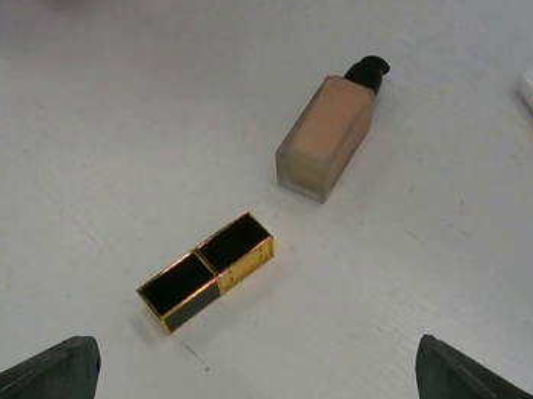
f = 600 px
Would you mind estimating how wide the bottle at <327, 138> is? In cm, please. Somewhere near 3.8 cm.
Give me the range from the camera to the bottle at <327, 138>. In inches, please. Around 13.3 in.
